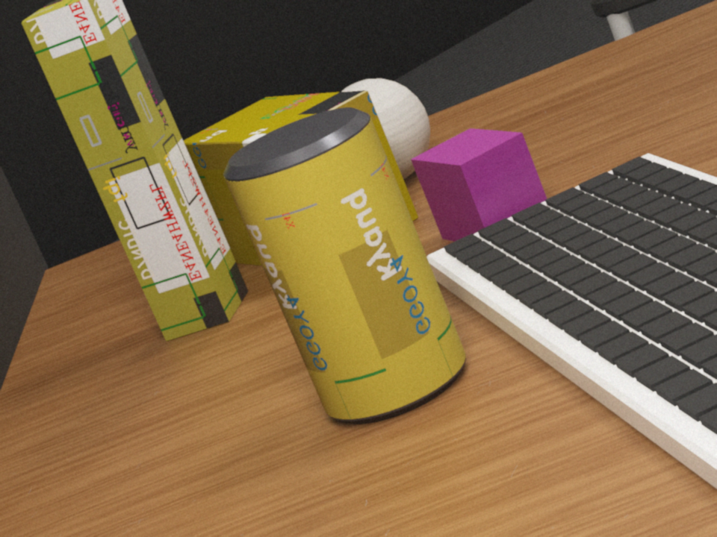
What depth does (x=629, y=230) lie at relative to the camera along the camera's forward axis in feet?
2.628

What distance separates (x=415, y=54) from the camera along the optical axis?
5.058 m

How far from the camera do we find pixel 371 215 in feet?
2.377

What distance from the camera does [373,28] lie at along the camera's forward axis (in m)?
4.969

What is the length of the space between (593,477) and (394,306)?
14.0 centimetres

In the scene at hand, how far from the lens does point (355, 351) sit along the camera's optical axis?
73.5 cm

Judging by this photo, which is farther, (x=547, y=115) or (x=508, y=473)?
(x=547, y=115)

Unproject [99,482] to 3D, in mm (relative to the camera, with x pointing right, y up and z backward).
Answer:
(-118, -98, -811)

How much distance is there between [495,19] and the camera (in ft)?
17.180

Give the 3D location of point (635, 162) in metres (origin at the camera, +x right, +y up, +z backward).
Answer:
(0.139, 0.053, -0.893)

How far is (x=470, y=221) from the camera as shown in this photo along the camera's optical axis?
0.916 m

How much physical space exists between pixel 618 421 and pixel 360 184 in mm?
145

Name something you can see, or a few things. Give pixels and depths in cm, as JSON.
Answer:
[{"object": "can", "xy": [346, 265], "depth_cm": 72.4}, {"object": "block", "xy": [477, 180], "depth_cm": 90.0}]

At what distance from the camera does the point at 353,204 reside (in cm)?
72.0

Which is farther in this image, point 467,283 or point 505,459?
point 467,283

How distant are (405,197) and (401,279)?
0.277m

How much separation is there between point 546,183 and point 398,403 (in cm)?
27.6
